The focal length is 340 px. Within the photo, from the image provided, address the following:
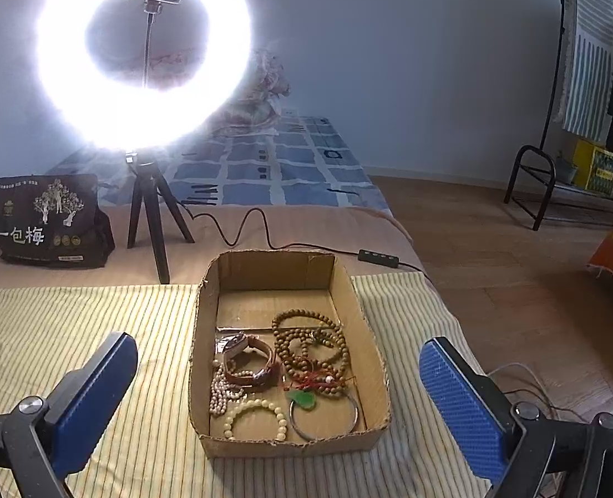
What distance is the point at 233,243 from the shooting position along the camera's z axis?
575 millimetres

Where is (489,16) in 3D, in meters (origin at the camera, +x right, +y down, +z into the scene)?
(1.040, -1.238, 1.351)

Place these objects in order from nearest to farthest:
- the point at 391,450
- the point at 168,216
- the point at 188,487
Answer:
1. the point at 188,487
2. the point at 391,450
3. the point at 168,216

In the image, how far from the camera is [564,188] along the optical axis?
5.009ft

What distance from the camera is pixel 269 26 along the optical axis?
1370 mm

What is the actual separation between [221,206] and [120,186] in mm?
297

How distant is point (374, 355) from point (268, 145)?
3.029 ft

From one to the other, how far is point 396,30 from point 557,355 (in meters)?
1.568

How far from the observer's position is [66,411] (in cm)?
6.1

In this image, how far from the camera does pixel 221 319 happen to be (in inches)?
16.16

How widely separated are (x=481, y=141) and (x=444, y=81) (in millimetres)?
444

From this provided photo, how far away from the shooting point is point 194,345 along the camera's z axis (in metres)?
0.305

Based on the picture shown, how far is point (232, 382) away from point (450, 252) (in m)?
1.135

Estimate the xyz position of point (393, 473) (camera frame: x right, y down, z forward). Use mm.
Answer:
(88, 215, 269)

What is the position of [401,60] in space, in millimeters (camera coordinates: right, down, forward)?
(508, -949, 1509)

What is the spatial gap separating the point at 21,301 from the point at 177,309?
0.255 metres

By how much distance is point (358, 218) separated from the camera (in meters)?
0.691

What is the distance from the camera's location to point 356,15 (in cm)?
136.8

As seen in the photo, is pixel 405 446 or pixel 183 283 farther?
pixel 183 283

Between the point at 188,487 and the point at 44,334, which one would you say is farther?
the point at 44,334

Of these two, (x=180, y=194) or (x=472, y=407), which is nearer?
(x=472, y=407)

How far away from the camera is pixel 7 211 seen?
0.409 metres

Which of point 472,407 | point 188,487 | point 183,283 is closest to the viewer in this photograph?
point 472,407
